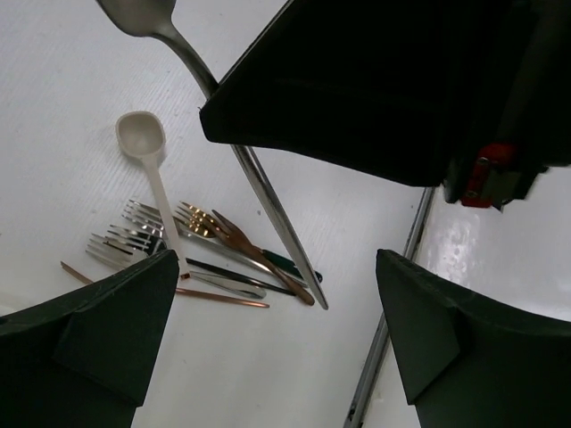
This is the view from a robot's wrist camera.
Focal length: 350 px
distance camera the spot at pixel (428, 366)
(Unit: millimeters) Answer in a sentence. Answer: From where the picture was taken, the spot at pixel (428, 366) is about 93 millimeters away.
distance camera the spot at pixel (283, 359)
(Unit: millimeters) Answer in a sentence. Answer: From where the picture was taken, the spot at pixel (283, 359) is about 406 millimeters away.
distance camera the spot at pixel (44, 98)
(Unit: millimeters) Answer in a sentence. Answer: From where the picture was taken, the spot at pixel (44, 98) is about 339 millimeters away.
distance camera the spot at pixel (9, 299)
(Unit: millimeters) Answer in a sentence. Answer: From where the picture was taken, the spot at pixel (9, 299) is about 315 millimeters away.
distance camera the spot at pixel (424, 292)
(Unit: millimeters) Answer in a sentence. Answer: From where the picture was taken, the spot at pixel (424, 292) is about 95 millimeters away.
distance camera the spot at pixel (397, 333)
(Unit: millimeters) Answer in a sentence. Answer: From where the picture was taken, the spot at pixel (397, 333) is about 120 millimeters away.
